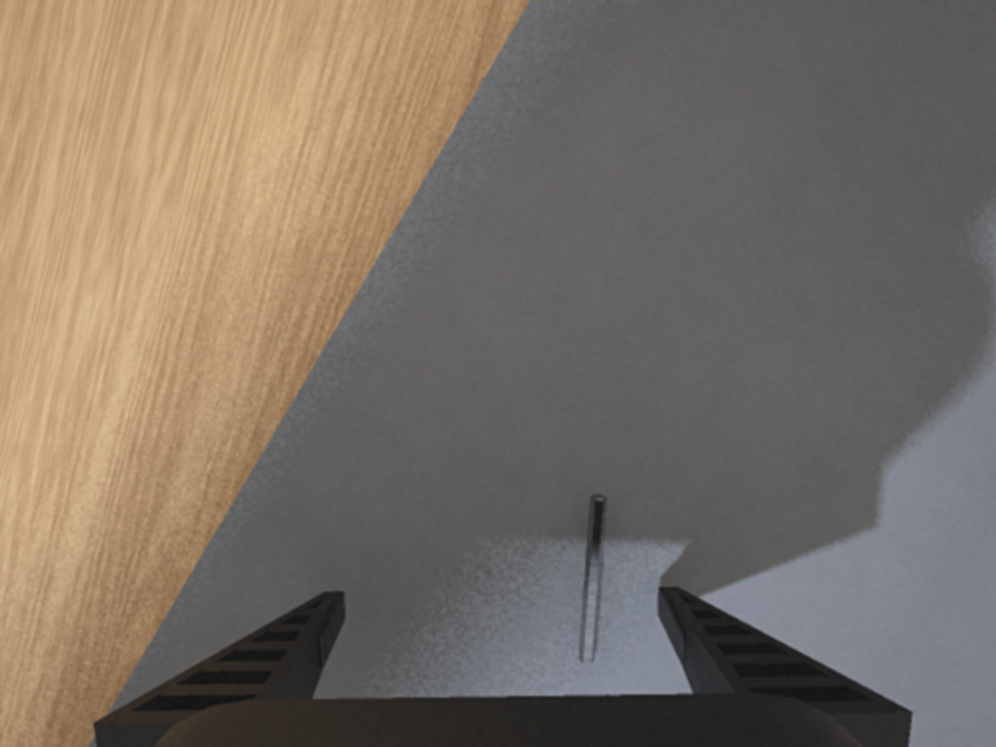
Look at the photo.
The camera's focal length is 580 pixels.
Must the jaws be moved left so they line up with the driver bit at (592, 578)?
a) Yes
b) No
b
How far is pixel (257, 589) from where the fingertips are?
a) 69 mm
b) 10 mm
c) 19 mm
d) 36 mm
a
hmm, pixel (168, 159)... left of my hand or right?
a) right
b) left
b
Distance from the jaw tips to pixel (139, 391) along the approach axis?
9 mm
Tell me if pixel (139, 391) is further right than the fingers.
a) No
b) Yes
a
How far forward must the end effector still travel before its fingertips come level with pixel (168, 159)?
9 mm
